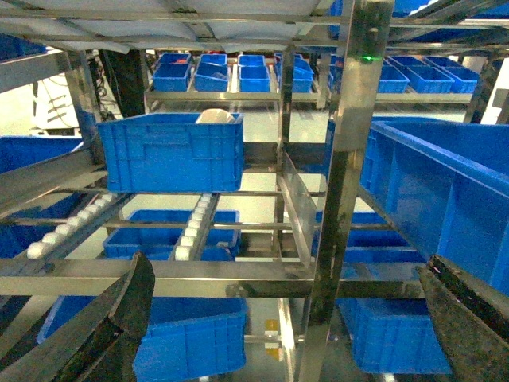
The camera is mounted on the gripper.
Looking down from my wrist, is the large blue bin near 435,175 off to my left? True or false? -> False
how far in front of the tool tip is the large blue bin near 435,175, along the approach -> Approx. 0.336 meters
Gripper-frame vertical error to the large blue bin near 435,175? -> 0.135 meters down
